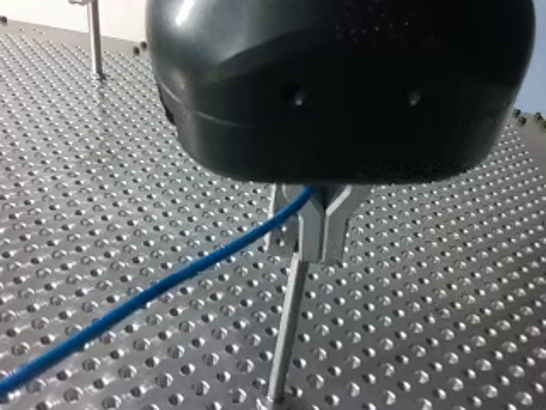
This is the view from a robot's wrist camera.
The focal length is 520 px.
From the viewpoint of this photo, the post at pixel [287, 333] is 24.0 cm away.
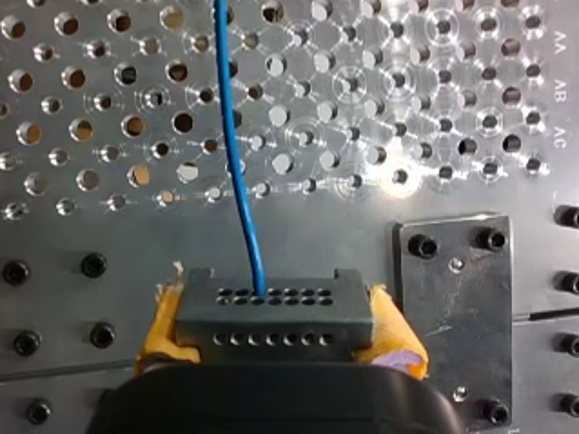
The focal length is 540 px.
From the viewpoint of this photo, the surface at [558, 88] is 24.4 cm away.
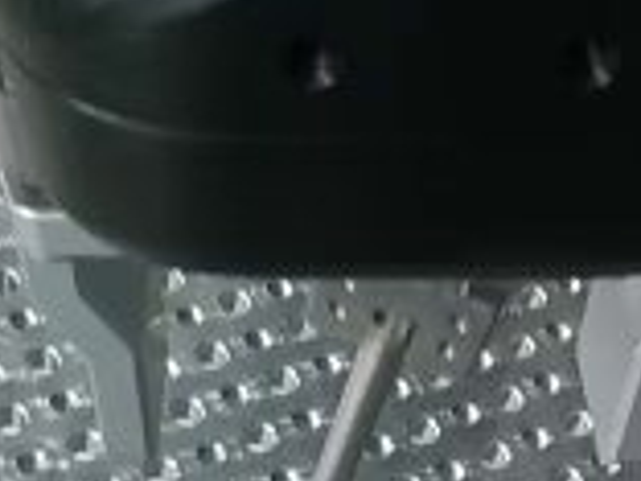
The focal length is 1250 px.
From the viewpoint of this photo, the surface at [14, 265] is 34.1 cm away.
